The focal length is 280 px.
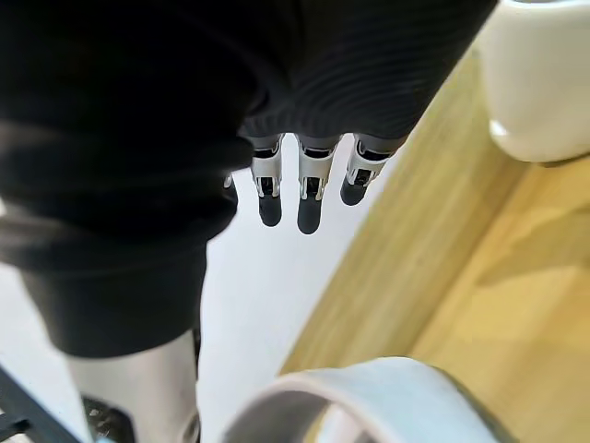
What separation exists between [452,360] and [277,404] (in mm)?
93

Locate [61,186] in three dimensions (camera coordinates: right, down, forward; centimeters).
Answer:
(-3.2, -0.6, 3.9)

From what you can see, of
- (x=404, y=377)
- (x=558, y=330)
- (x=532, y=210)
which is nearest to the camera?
(x=558, y=330)

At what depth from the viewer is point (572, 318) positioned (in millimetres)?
74

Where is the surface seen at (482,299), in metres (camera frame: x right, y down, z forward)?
(0.084, 0.029, 0.119)

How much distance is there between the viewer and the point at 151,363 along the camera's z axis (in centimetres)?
5.3

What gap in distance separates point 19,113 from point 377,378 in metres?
0.098

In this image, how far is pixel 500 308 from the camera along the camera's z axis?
10.5 cm

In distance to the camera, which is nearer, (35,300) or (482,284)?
(35,300)

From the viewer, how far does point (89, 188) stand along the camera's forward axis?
40mm

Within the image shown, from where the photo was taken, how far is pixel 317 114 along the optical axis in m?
0.069

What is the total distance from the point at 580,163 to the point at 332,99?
0.112m

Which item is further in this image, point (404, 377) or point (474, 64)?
point (474, 64)

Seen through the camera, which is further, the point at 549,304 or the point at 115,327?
the point at 549,304

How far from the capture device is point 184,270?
0.170ft

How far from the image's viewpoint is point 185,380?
0.197 feet

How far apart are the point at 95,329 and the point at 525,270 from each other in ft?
0.436

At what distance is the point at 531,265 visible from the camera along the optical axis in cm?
10.1

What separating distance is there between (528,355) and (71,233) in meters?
0.117

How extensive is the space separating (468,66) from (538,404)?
0.178 meters

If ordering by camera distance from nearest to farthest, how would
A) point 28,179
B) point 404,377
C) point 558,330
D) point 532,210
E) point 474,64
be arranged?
point 28,179, point 558,330, point 404,377, point 532,210, point 474,64

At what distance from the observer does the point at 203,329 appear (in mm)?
285

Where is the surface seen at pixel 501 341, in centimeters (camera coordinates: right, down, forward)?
(7.4, 3.7, 9.5)
